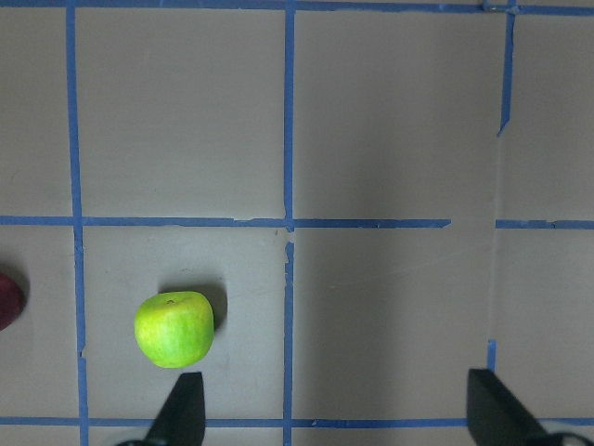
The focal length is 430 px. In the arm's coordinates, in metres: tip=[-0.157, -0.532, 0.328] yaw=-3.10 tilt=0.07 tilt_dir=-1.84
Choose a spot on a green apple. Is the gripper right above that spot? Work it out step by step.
Green apple: at (174, 328)
Where the gripper would land: (306, 262)
Offset right in the image ≈ -0.135 m
Offset up in the image ≈ -0.055 m
Image right, in the arm's axes = (cos(yaw), sin(yaw)) = (cos(-3.10), sin(-3.10)) = (-0.999, -0.042)
Image up, in the arm's axes = (-sin(yaw), cos(yaw)) = (0.042, -0.999)
Move = offset right × image right + offset up × image up = -0.135 × (-0.999, -0.042) + (-0.055) × (0.042, -0.999) = (0.133, 0.061) m
Goal = tip + move = (-0.157, -0.532) + (0.133, 0.061) = (-0.024, -0.471) m
Distance to move = √(0.133² + 0.061²) = 0.146 m
Lined up (within 0.02 m)? 0.146 ≥ 0.02, so no
